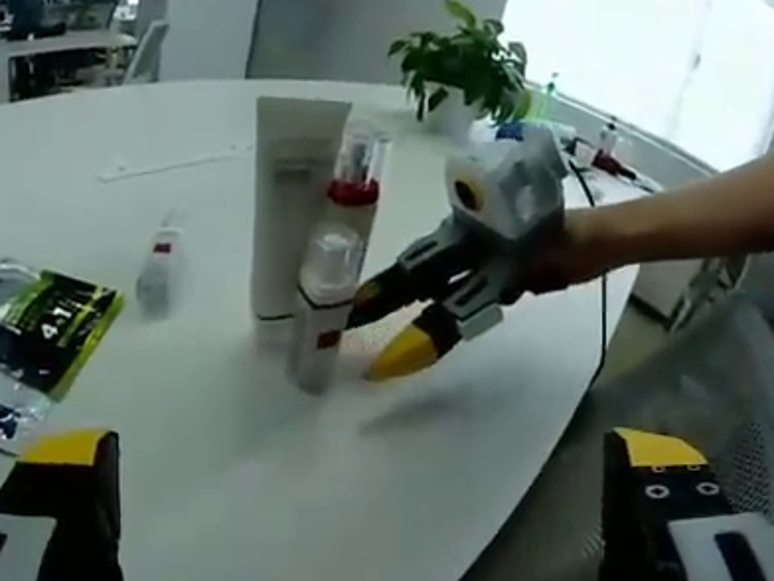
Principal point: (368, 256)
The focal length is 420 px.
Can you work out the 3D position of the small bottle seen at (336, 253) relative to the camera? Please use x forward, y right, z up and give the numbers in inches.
(9.3, -0.6, -0.1)
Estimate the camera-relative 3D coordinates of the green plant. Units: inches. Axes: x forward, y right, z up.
(36.9, 10.1, 18.2)
